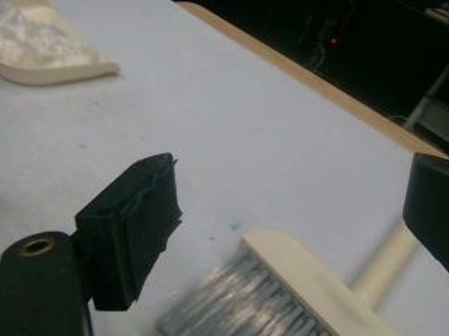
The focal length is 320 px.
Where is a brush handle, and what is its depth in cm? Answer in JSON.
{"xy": [378, 275], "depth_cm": 22.3}
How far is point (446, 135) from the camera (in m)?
1.566
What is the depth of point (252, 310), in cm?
17.7
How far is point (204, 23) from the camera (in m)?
0.532
